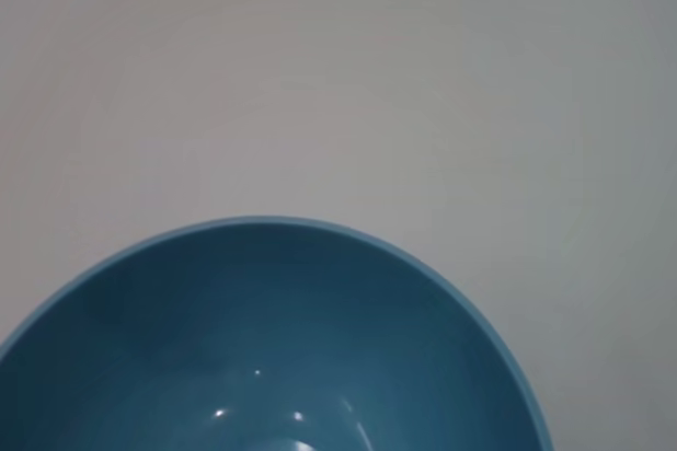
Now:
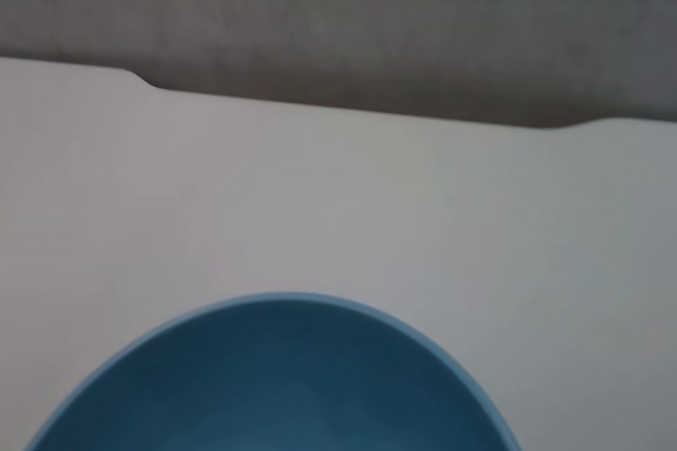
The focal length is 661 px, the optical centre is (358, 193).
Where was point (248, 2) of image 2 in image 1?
out of view
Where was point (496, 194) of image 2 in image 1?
[389, 46]
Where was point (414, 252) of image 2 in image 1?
[301, 108]
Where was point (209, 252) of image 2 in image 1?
[78, 124]
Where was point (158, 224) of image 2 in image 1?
[21, 101]
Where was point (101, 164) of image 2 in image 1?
out of view
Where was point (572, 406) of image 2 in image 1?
[457, 237]
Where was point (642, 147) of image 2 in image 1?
out of view
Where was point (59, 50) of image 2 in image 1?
out of view
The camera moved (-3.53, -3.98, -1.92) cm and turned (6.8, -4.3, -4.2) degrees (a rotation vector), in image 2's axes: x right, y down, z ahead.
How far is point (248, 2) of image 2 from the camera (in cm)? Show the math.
Same point in image 1: out of view, so can't triangulate
Depth by eye: about 51.2 cm
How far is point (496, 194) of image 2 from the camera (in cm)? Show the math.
Same point in image 1: (389, 46)
Lens distortion: small
Corrected for the turn = (389, 46) rotated by (-6.8, 4.3, 4.2) degrees = (446, 130)
Shift in y = 130 - 194 = -64 px
Pixels from centre = 130 - 193 = -63 px
Depth = (focal length * move down - pixels from centre * move ahead) / shift = (661 * (-3.98) - (-63) * (-1.92)) / (-64) = (-2630.78 - 120.96) / (-64) = -2751.74 / (-64) = 43.0 cm
